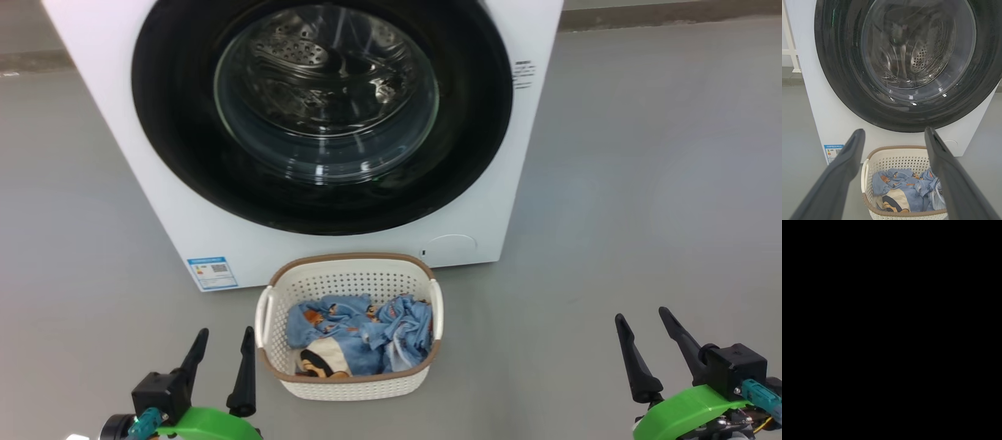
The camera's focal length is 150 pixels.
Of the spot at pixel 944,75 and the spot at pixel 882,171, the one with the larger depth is the spot at pixel 882,171.
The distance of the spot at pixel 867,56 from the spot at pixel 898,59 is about 9.7cm.
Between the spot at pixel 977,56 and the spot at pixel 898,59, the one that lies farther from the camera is the spot at pixel 898,59.
